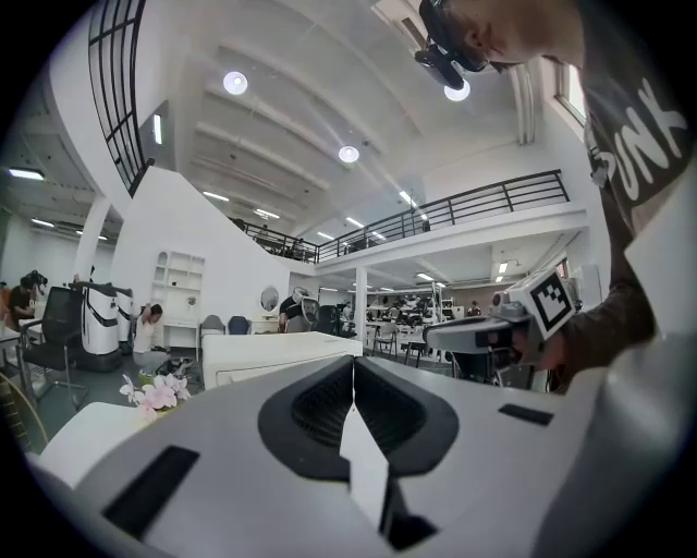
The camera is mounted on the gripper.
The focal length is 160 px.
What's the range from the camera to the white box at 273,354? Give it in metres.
0.336m
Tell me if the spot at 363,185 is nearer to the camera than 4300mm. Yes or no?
no
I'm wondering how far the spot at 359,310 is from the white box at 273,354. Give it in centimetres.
438.4cm
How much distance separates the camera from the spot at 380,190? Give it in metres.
6.137m
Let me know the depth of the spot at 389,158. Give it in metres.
4.821m
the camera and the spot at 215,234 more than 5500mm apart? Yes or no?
no
